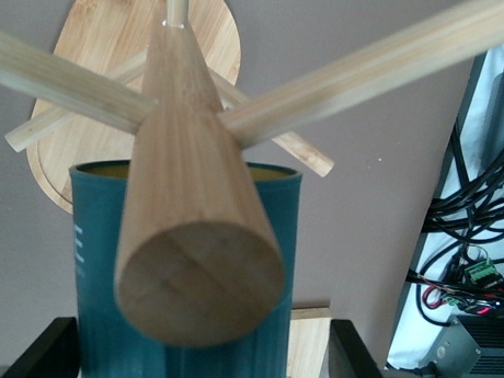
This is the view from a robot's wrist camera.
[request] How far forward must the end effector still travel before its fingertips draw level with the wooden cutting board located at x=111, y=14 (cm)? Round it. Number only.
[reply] 15
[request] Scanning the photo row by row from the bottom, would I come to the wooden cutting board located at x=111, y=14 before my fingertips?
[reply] no
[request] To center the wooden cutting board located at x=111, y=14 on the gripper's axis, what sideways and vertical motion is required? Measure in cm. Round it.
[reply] left by 7, then up by 17
